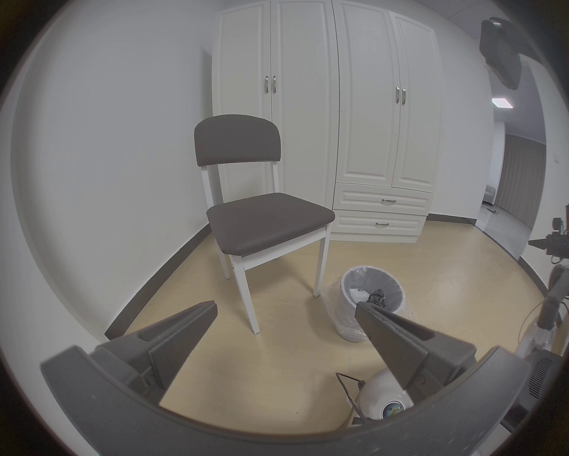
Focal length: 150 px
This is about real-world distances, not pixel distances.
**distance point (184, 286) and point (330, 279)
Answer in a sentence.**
Point (184, 286) and point (330, 279) sit about 825mm from each other.

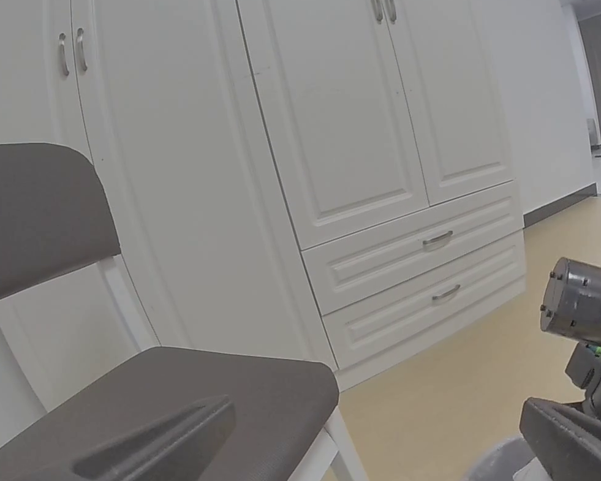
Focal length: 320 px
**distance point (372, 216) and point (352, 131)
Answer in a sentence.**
Point (372, 216) and point (352, 131) sit about 230mm from each other.

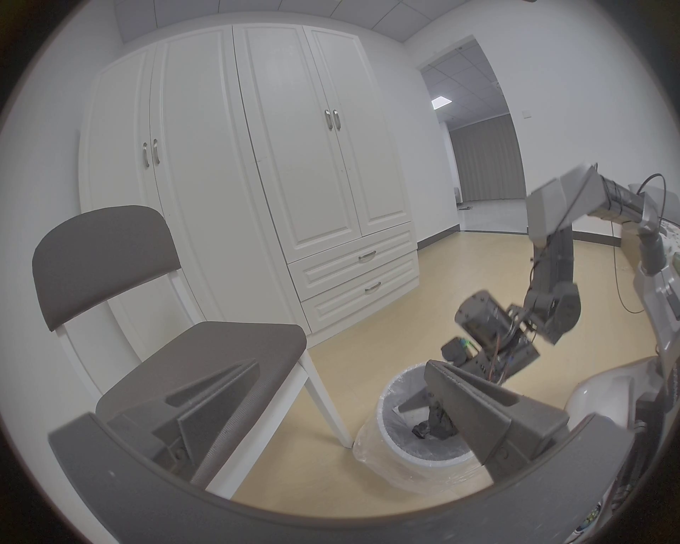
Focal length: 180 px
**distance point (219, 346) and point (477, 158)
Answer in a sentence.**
Point (219, 346) and point (477, 158) sit about 7753mm from each other.

